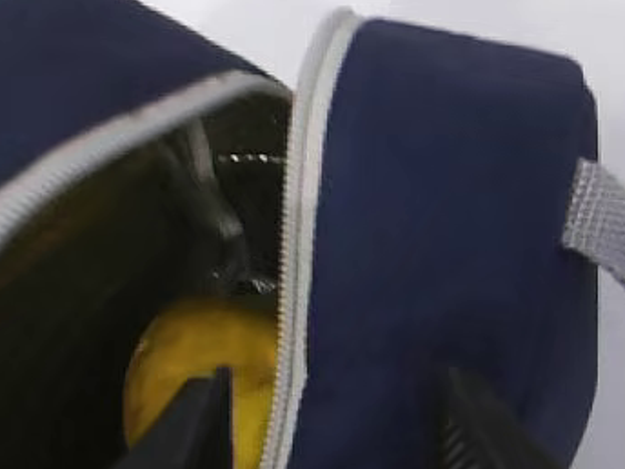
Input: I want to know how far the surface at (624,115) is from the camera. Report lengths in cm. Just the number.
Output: 44.3
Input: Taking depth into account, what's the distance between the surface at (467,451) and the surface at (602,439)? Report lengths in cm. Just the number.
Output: 29.6
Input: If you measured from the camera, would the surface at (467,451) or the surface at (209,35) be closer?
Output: surface at (467,451)
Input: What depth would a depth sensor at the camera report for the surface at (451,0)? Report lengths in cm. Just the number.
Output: 49.2
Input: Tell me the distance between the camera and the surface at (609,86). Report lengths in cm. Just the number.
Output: 45.2
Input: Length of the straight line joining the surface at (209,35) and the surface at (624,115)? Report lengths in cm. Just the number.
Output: 22.7
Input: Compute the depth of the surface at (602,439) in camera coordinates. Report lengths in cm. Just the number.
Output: 36.6
